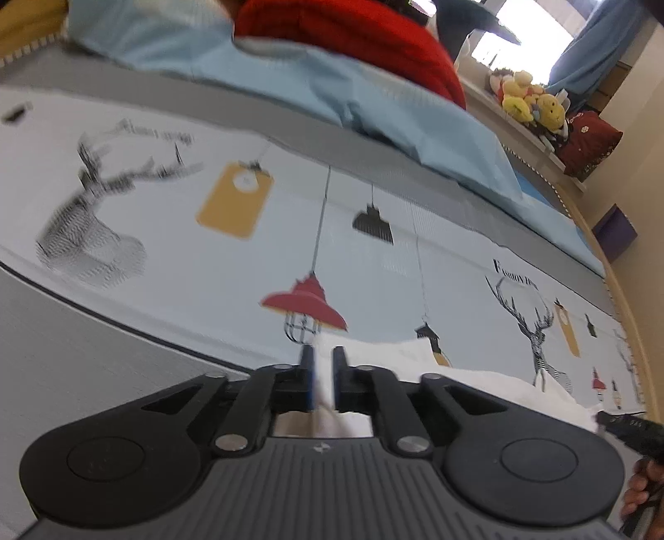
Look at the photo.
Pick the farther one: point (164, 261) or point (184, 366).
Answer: point (164, 261)
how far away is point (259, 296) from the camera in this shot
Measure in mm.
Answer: 266 millimeters
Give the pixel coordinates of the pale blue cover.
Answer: (374, 104)
